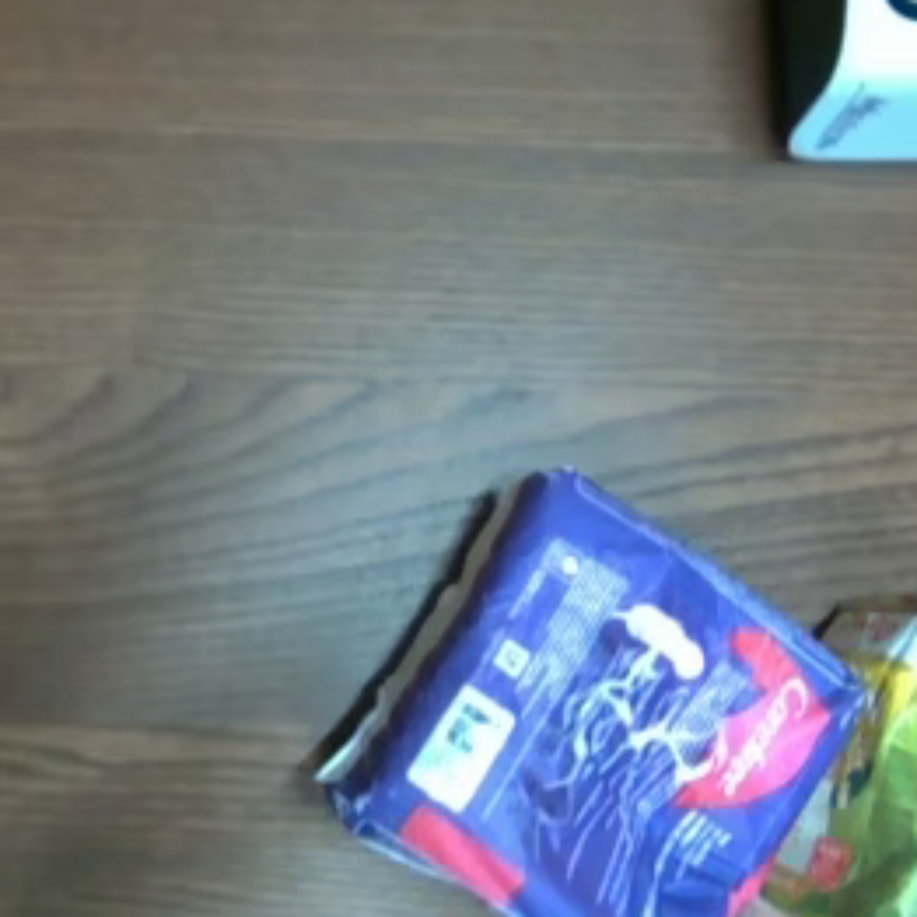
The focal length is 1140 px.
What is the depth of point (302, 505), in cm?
40.4
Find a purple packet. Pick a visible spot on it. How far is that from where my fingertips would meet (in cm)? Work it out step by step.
Where the fingertips would meet: pixel (294, 893), depth ≈ 9.5 cm
Purple packet: pixel (589, 750), depth ≈ 34.0 cm
Ahead = object depth − fingertip depth = 34.0 − 9.5 = 24.5 cm
Right of the fingertips ≈ 8.6 cm
Down from the fingertips ≈ 4.4 cm
Distance = √(ahead² + right² + down²) = √(24.5² + 8.6² + 4.4²) = 26.3 cm
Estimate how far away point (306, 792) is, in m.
0.392
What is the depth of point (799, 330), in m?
0.422
